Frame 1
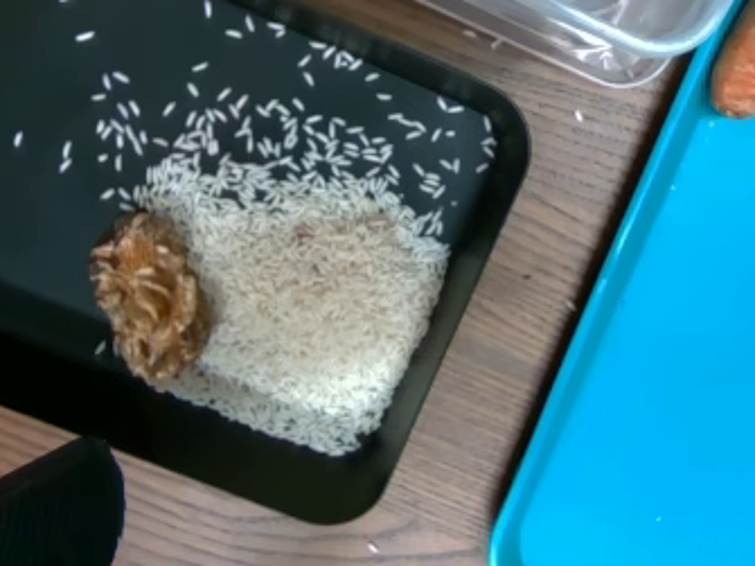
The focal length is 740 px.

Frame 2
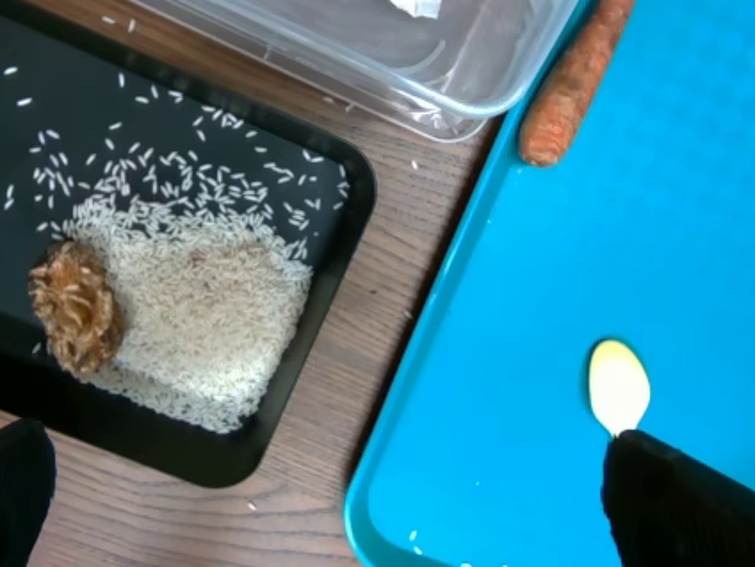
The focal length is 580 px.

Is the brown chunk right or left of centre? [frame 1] left
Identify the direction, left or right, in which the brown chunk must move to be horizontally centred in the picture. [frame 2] right
